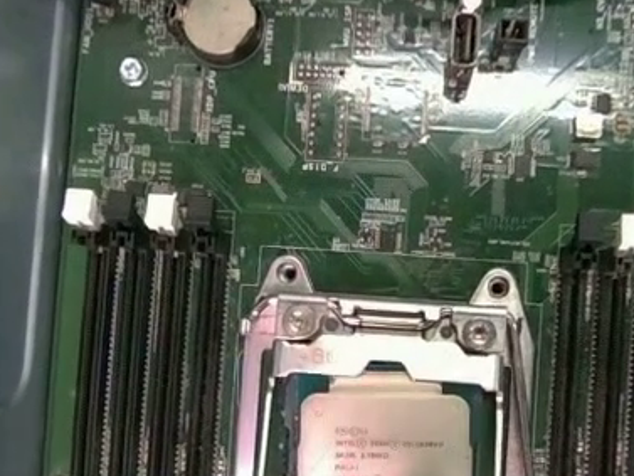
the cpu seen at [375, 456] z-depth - 0.16m
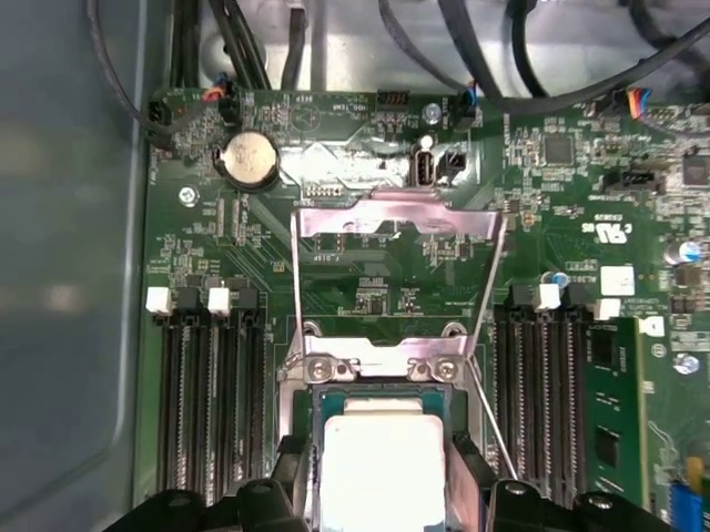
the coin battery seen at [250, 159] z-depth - 0.17m
